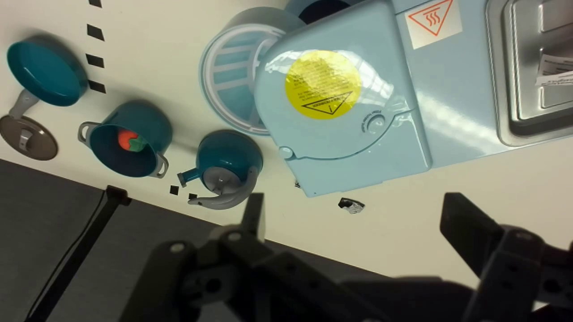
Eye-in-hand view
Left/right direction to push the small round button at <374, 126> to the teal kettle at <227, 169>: left.
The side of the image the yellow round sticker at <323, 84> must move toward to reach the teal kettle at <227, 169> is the left.
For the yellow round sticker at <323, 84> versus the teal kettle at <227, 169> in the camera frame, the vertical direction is up.
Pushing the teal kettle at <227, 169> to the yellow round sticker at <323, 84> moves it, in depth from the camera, closer
